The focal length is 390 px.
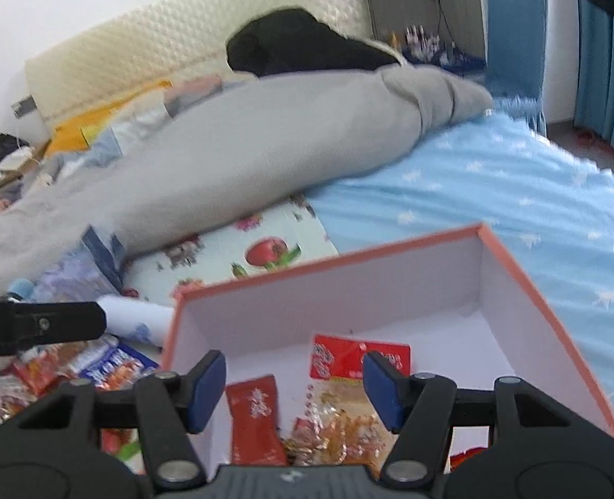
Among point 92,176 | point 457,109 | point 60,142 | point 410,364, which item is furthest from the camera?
point 60,142

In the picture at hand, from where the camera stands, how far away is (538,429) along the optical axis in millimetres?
60

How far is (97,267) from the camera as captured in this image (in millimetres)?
537

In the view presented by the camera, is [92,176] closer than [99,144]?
Yes

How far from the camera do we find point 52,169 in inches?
44.47

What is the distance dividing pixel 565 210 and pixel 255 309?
52.7cm

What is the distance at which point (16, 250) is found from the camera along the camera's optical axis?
0.682 m

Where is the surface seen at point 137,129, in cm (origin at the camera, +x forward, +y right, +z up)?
(99.9, -47.8, 34.5)

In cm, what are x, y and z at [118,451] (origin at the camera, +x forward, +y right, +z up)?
(37.2, -22.0, -23.5)

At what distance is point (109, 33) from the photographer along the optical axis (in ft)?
5.043

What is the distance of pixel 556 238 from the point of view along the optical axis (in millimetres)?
496

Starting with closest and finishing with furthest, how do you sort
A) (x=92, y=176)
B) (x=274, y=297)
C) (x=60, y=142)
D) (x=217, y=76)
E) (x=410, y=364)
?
(x=410, y=364)
(x=274, y=297)
(x=92, y=176)
(x=217, y=76)
(x=60, y=142)

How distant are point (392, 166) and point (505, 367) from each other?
487 millimetres

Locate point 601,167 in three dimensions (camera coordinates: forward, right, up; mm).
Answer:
(1582, 1545, 449)

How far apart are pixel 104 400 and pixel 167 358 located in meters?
0.274

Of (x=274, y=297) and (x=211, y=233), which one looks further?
(x=211, y=233)

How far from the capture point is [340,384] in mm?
368

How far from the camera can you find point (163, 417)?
0.235 feet

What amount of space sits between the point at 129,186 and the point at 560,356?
0.804 metres

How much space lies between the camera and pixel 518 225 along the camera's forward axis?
0.538 meters

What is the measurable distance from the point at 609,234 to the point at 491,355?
12.98 inches

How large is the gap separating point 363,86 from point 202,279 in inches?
21.54

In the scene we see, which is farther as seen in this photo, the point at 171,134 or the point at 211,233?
the point at 171,134
